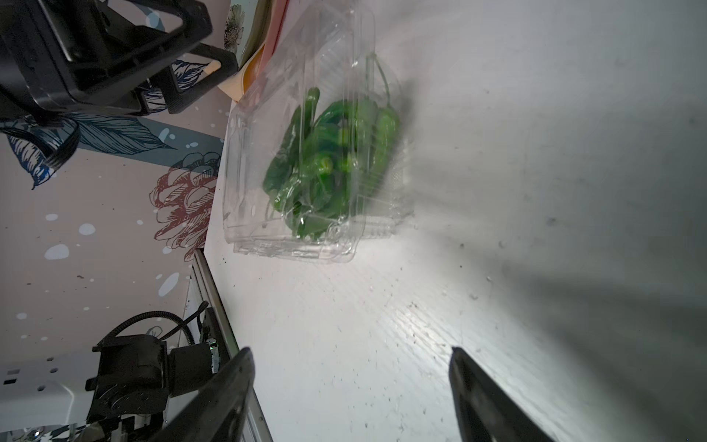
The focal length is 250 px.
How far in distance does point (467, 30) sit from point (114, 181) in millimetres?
656

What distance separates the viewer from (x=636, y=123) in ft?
0.302

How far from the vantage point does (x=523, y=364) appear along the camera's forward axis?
11.2cm

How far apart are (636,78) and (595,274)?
71mm

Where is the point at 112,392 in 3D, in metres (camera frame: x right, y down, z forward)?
(-0.279, 0.189, 0.290)

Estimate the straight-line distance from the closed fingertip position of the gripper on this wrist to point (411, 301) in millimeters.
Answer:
72

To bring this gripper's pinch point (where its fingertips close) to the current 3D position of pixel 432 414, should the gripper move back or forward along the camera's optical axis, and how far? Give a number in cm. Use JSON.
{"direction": "forward", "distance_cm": 4.5}

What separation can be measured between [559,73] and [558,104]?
0.044ft

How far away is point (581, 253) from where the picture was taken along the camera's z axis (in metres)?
0.100

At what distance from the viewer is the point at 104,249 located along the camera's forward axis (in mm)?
530

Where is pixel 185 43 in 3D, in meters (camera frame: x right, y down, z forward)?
(-0.094, -0.092, 0.140)

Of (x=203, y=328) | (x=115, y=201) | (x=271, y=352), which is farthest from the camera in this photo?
(x=115, y=201)

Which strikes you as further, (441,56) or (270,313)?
(270,313)

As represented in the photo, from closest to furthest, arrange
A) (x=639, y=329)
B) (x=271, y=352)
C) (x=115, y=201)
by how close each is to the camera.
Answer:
(x=639, y=329) → (x=271, y=352) → (x=115, y=201)

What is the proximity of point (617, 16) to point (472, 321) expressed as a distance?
135mm

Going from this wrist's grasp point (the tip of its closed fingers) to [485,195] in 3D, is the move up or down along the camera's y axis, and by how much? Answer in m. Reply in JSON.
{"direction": "up", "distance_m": 0.062}

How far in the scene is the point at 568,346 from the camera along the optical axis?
0.101 m

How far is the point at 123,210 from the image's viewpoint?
525mm

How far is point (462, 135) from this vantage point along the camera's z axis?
0.140m

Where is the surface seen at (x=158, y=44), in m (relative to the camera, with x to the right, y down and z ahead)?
(-0.104, -0.088, 0.134)

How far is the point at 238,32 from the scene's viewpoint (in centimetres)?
44.5

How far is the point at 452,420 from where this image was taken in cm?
13.2

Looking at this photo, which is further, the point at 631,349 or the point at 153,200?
the point at 153,200

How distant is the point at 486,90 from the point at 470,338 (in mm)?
122

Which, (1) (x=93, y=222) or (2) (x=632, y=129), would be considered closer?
(2) (x=632, y=129)

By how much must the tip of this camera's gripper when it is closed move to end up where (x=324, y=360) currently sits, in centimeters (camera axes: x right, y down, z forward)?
(-2.4, 6.3, 12.0)

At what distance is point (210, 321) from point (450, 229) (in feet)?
1.513
